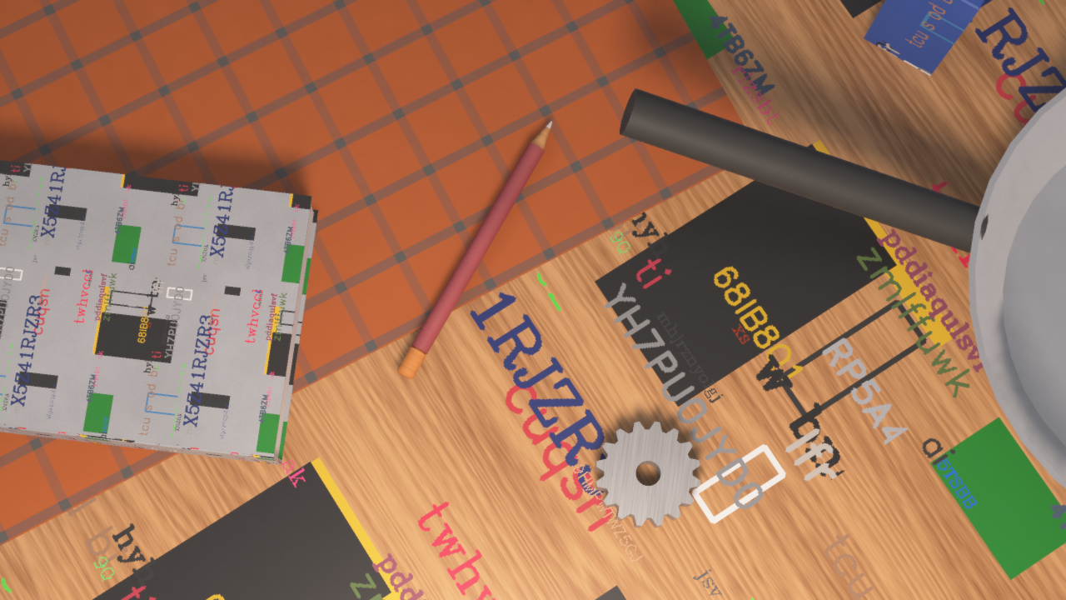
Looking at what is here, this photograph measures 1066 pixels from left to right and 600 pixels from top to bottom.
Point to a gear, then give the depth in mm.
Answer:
(659, 457), 785 mm

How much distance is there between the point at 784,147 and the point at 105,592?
0.37 meters

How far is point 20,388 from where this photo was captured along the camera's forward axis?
0.78m

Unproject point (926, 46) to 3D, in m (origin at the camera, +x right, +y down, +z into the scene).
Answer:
(0.186, -0.120, 0.810)

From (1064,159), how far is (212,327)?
412mm

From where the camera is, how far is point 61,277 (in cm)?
78.6

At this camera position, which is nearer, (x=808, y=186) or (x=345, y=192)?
(x=808, y=186)

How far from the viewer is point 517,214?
822mm

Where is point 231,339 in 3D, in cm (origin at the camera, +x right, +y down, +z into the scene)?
(-13.8, 1.8, 78.1)

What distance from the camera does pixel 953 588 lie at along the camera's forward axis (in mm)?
790

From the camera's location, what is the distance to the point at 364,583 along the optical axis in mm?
788

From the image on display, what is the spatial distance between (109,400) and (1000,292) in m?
0.42

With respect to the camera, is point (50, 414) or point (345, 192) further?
point (345, 192)

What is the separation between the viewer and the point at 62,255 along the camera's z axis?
2.586 ft

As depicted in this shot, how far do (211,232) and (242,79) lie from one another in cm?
8.8

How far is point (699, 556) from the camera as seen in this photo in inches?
31.18

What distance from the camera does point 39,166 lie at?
79.6 centimetres
